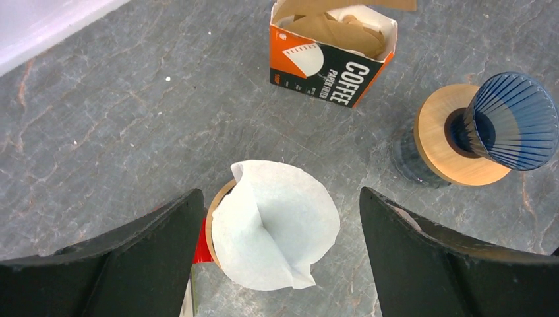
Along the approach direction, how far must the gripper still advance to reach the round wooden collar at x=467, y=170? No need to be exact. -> 11 cm
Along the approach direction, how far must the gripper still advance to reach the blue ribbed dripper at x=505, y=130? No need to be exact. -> 14 cm
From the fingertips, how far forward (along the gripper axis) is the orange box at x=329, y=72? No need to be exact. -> 23 cm
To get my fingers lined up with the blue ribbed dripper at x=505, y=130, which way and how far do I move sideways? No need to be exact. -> right 25 cm
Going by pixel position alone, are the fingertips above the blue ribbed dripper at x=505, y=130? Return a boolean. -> false
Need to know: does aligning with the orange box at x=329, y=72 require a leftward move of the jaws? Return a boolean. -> false
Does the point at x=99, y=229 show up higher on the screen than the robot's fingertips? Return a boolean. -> false
